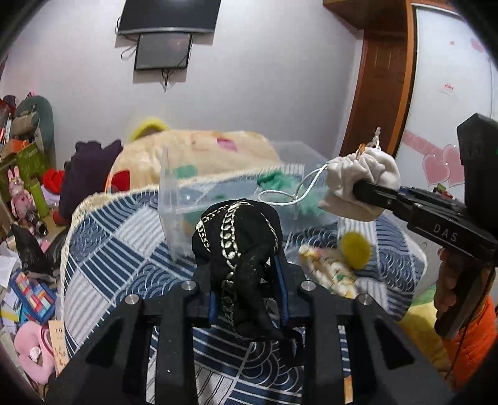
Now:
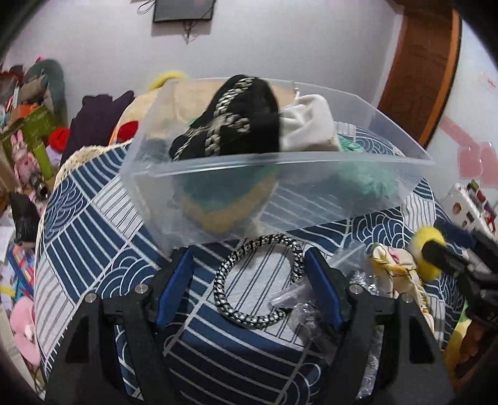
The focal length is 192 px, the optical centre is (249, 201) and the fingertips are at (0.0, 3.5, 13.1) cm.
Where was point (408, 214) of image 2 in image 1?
[345, 226]
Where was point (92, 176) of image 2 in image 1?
[109, 216]
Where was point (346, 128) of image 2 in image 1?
[296, 168]
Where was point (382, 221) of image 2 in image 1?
[319, 232]
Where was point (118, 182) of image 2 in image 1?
[133, 220]
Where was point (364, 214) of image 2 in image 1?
[304, 229]
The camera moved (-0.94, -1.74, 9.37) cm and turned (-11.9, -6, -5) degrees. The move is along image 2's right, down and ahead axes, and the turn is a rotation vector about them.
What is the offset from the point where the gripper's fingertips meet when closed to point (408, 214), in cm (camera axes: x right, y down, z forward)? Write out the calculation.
Match in image 1: (345, 226)
Lens distortion: too large to triangulate
Depth: about 16.6 cm
Right of the camera: about 18.6 cm
Down from the camera: about 1.5 cm
Offset = (right, down, depth) - fingertips = (18.6, 1.5, 16.6) - (0.0, 3.5, 13.1) = (18.6, -2.0, 3.5) cm
Between the fingers? no
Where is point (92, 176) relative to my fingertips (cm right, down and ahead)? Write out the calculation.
Match in image 1: (109, 216)
Lens distortion: too large to triangulate
Depth: about 16.0 cm
Right of the camera: about -17.6 cm
Down from the camera: about -2.8 cm
Offset = (right, down, depth) - fingertips = (-17.6, -2.8, 16.0) - (0.0, 3.5, 13.1) = (-17.6, -6.3, 2.9) cm
Between the fingers? no
